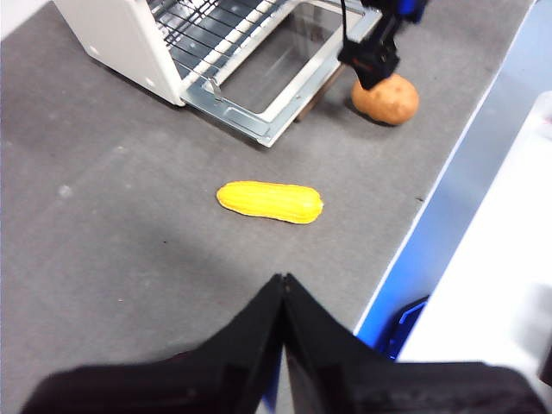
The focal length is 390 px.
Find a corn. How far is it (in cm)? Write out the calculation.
Position in the image: (270, 200)
Edges: (217, 191), (322, 209)
Apparent size = √((322 - 217)² + (209 - 191)²) = 107 px
Actual size ≈ 13.7 cm
Depth = focal length × actual size / apparent size = 390 × 13.7 / 107 = 49.9 cm
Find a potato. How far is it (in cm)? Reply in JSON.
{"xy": [385, 98], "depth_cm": 51.2}
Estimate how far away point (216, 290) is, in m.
0.467
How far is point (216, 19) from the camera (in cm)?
66.2
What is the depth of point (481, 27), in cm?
61.2
